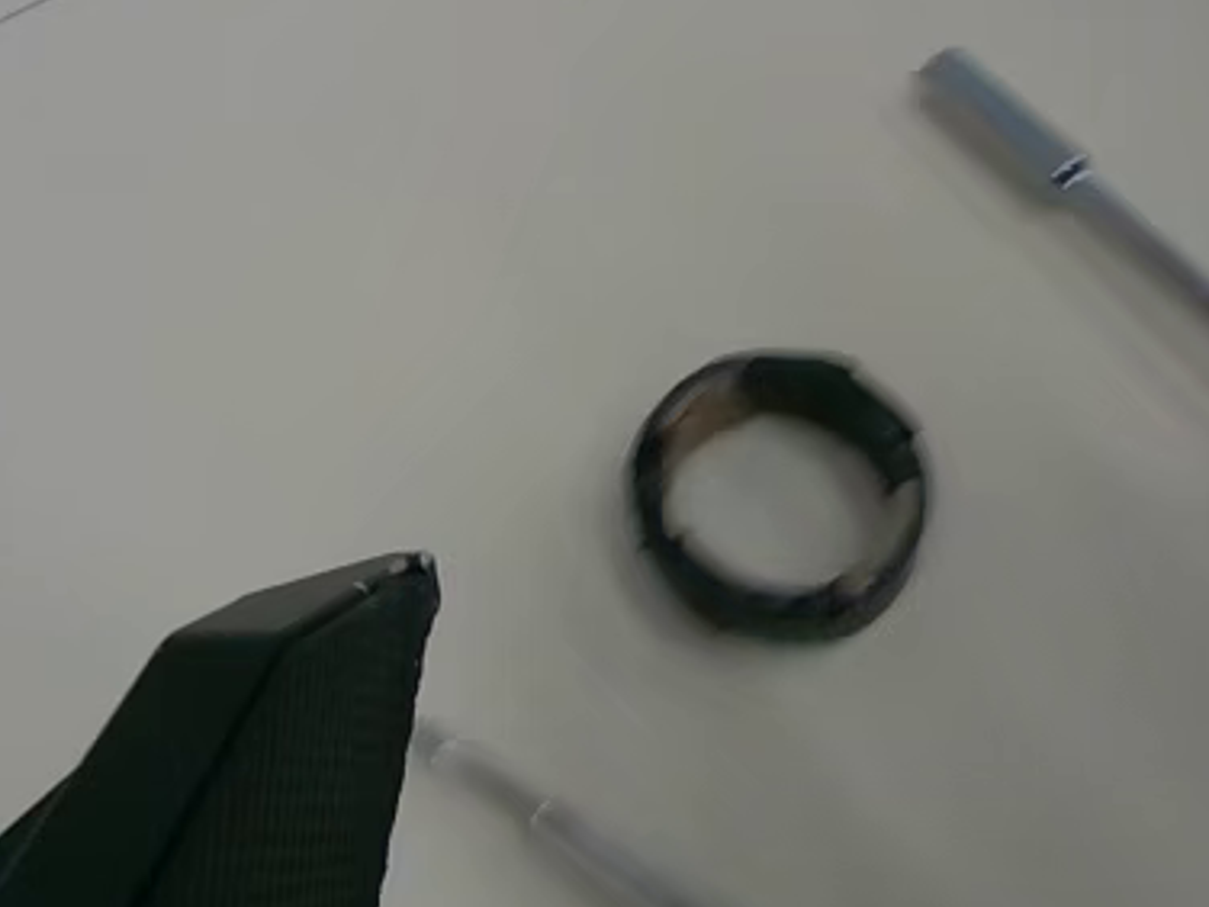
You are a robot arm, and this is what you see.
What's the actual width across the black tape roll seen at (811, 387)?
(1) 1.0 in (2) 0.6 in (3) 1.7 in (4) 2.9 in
(3) 1.7 in
